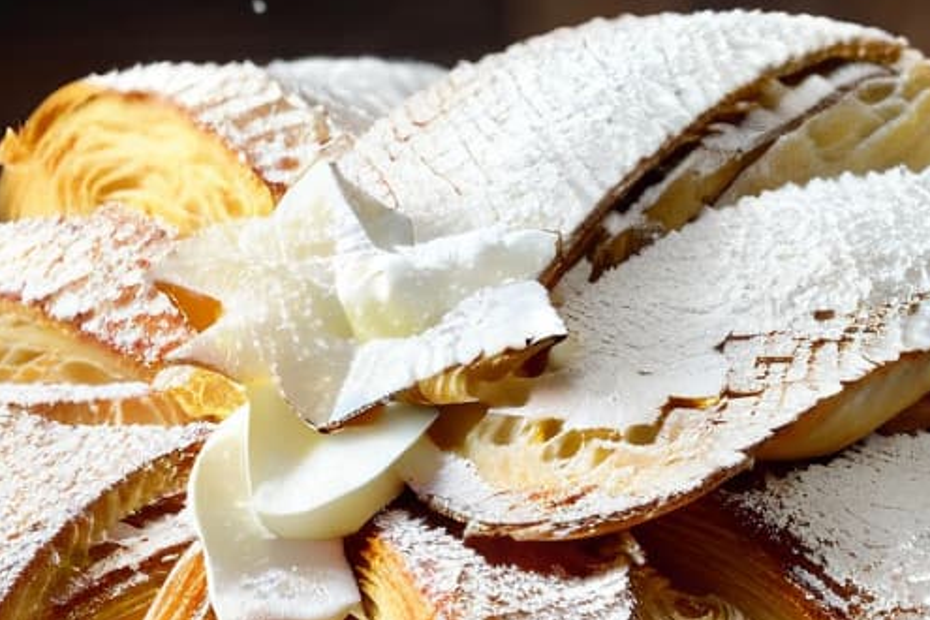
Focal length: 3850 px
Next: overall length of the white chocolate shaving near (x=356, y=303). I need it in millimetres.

around 54 mm

